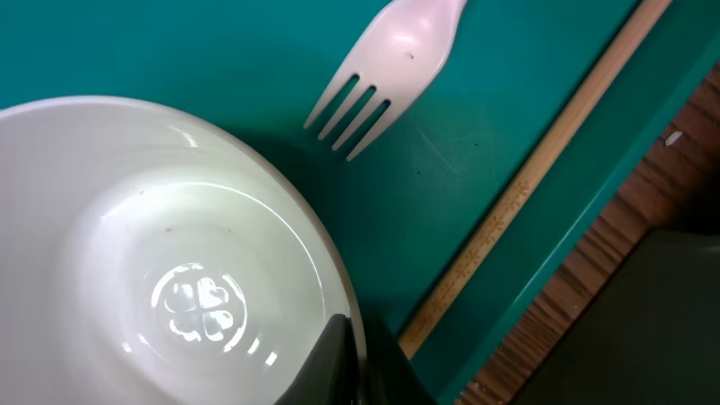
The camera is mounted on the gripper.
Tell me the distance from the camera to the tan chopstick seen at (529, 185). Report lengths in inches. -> 4.5 inches
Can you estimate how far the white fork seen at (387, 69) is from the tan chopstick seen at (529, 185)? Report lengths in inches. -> 2.2 inches
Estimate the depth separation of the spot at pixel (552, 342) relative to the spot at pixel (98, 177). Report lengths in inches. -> 1.1 inches
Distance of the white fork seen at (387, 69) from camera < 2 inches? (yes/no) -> No
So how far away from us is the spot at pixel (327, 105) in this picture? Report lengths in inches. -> 4.5 inches
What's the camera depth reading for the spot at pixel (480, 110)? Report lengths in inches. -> 4.6 inches
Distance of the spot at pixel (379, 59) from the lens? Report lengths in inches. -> 4.3 inches
